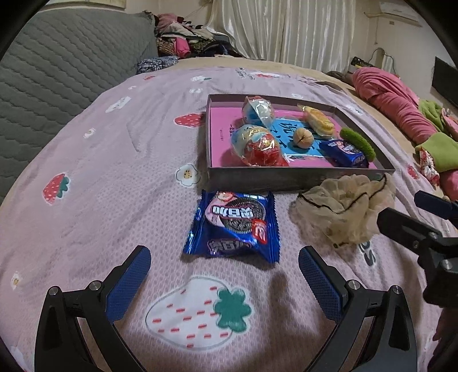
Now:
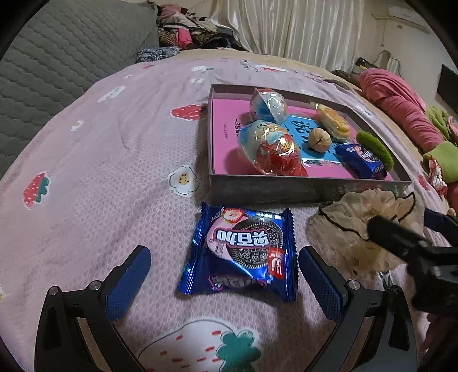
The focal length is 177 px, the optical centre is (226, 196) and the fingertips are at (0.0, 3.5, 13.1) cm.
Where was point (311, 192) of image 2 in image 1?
[293, 180]
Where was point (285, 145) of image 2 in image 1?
[266, 142]
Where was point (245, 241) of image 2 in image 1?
[234, 214]
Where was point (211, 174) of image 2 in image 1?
[209, 167]
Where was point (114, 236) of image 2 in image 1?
[133, 216]
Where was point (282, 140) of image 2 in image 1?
[264, 139]
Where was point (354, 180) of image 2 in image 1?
[332, 169]
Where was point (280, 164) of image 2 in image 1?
[263, 157]
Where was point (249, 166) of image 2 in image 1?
[239, 161]
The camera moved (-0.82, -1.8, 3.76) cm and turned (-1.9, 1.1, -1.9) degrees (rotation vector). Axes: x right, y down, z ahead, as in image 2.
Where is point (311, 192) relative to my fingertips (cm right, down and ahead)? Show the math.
Same point in image 1: (293, 180)
Lens distortion: too large to triangulate
Estimated depth ≈ 14.9 cm
Right of the camera ≈ 7.8 cm
Down from the camera ≈ -0.3 cm
From the fingertips = (right, down, depth) − fingertips = (7.8, -0.3, 14.9) − (0.0, 3.5, 13.1) = (7.8, -3.8, 1.8) cm
Between the fingers? no
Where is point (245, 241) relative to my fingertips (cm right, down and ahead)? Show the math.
Same point in image 1: (234, 214)
Lens distortion: small
With the camera's turn undone = (234, 214) rotated by (1.9, -1.1, 1.9) degrees = (230, 208)
Shift in y = 208 − 241 = -33 px
Pixels from centre = 208 − 196 = 12 px
Depth = (focal length × move down − pixels from centre × move ahead) / shift = (177 × (-1.8) − 12 × 3.76) / (-33) = (-318.6 − 45.12) / (-33) = -363.72 / (-33) = 11.0 cm
Right of the camera = (x − centre x) × depth / focal length = (245 − 226) × 11.0 / 177 = 1.2 cm
Down from the camera = (y − centre y) × depth / focal length = (241 − 196) × 11.0 / 177 = 2.8 cm
From the fingertips = (right, down, depth) − fingertips = (1.2, 2.8, 11.0) − (0.0, 3.5, 13.1) = (1.2, -0.7, -2.1) cm
Between the fingers? maybe
